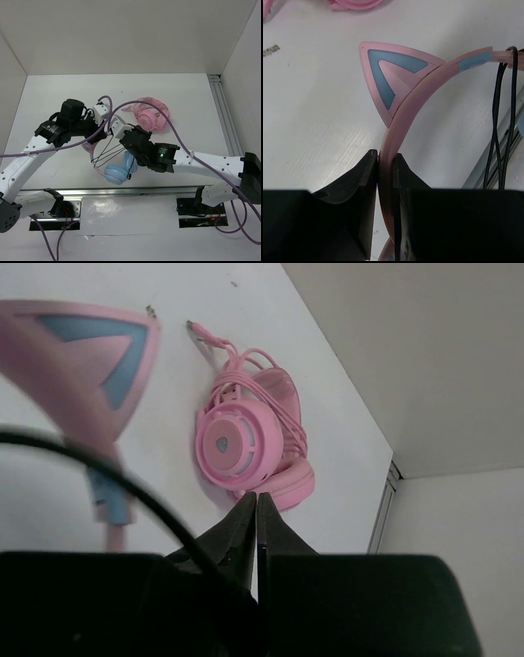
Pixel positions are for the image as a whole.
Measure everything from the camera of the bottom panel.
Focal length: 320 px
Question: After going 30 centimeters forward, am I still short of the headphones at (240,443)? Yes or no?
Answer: no

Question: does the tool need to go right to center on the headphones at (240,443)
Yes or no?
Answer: no

